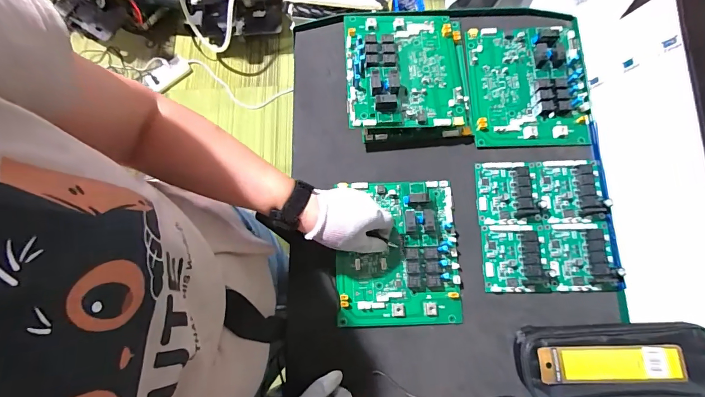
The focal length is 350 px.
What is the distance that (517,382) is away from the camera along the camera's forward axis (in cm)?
45.9

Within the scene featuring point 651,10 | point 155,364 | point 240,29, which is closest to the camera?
point 155,364

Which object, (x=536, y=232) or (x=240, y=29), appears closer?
(x=536, y=232)

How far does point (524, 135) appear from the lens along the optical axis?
53.5 cm

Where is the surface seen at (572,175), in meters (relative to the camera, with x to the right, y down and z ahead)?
(0.324, -0.034, 0.514)

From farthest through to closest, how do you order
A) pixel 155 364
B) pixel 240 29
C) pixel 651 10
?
pixel 240 29, pixel 651 10, pixel 155 364

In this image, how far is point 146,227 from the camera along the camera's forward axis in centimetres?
22.8

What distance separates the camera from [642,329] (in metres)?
0.433

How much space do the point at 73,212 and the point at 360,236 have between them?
0.982 feet

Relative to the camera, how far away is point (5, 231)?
0.541 feet

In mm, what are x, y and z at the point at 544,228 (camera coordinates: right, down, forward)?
(277, 43, 504)

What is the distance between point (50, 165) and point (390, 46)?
46.1cm

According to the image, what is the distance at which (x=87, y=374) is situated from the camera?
0.186 metres

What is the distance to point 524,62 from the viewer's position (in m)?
0.556

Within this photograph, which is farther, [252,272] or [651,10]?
[651,10]

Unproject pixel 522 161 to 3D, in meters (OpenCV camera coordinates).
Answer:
(0.256, -0.056, 0.526)

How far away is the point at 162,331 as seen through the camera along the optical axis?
0.229 metres

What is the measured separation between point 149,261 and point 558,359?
1.518 feet

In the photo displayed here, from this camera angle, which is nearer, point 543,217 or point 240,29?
point 543,217

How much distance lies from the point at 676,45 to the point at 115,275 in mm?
1014

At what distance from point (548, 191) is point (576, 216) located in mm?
49

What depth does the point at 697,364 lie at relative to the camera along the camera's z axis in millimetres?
416

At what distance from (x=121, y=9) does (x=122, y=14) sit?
0.091 ft
